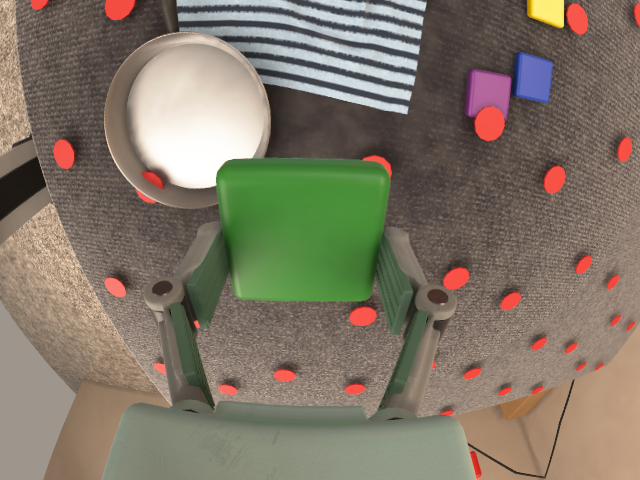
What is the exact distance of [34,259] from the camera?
1377 millimetres

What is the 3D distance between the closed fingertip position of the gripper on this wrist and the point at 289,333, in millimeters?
516

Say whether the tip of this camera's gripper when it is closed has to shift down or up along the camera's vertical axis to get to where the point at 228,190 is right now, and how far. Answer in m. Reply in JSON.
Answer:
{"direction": "up", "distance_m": 0.027}

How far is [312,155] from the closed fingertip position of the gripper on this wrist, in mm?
306

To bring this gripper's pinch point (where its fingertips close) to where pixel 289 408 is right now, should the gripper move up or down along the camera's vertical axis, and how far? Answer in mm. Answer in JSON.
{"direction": "down", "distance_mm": 27}

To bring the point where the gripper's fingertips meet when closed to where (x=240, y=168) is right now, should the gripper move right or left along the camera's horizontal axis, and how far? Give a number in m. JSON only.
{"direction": "left", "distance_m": 0.022}

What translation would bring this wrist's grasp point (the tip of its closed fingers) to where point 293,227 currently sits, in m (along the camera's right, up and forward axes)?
(-0.003, 0.013, -0.013)

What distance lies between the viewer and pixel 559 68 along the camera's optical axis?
326 millimetres

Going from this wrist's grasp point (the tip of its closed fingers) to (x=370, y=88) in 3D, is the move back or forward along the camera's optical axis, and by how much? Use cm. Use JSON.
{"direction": "forward", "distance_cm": 22.8}

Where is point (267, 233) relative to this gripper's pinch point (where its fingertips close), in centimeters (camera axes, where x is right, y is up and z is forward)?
(-1.3, 1.1, -1.2)

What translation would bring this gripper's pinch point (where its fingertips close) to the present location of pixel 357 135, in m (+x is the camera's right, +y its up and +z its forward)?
(0.059, 0.151, 0.264)

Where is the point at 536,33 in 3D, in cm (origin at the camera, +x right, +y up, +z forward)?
(32.4, 30.9, 30.1)

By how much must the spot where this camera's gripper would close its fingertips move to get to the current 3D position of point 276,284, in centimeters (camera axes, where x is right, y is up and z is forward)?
(-1.2, -1.2, 0.3)

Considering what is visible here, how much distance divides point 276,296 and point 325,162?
6.7 cm

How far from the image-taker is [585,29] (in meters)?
0.263

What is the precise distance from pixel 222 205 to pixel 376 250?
67mm

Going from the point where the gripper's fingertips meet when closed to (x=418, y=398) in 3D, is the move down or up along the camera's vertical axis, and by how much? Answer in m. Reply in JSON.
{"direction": "down", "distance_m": 0.036}

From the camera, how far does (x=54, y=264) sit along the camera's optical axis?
1.399 m

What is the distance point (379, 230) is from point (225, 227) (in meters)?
0.064

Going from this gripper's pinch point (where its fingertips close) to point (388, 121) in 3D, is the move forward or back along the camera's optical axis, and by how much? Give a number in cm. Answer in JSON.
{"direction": "forward", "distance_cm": 25.3}
